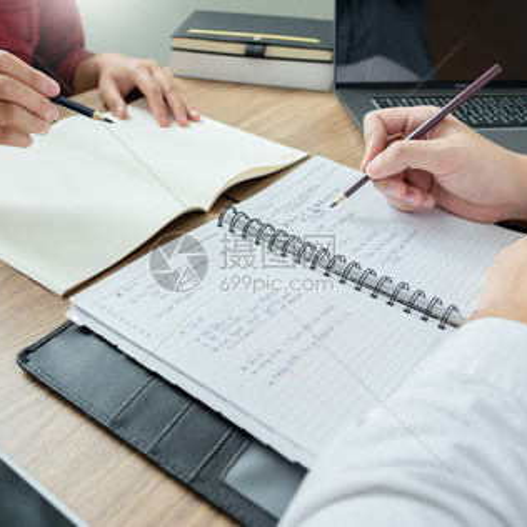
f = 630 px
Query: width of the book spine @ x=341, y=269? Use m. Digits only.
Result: 0.014
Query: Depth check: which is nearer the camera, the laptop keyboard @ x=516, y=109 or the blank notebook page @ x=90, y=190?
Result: blank notebook page
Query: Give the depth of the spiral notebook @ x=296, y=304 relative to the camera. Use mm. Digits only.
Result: 350
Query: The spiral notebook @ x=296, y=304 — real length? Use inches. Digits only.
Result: 9.9
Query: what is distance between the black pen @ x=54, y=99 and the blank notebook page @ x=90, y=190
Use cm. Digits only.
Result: 6.9
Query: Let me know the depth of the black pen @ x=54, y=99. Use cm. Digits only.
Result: 44.3
